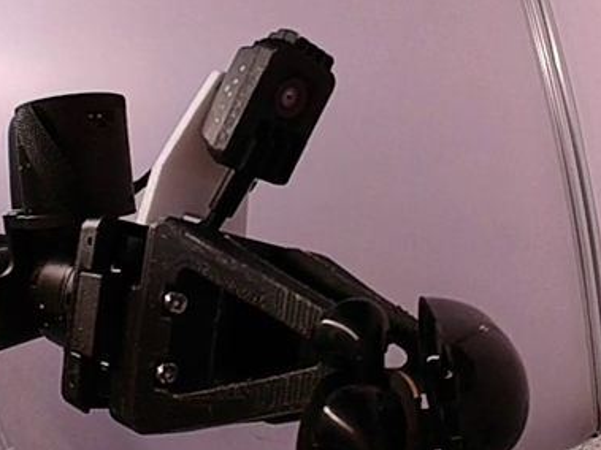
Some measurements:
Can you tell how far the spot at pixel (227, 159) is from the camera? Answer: 18.6 centimeters.
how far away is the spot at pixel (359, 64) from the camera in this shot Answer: 69.9 centimeters.
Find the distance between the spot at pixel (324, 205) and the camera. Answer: 69.6 centimeters.
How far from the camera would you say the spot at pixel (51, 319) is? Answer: 23.1 centimeters.
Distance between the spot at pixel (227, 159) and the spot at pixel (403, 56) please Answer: 58.2 centimeters.
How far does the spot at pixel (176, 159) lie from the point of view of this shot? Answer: 19.5 centimeters.
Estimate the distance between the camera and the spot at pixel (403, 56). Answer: 70.4 centimeters.
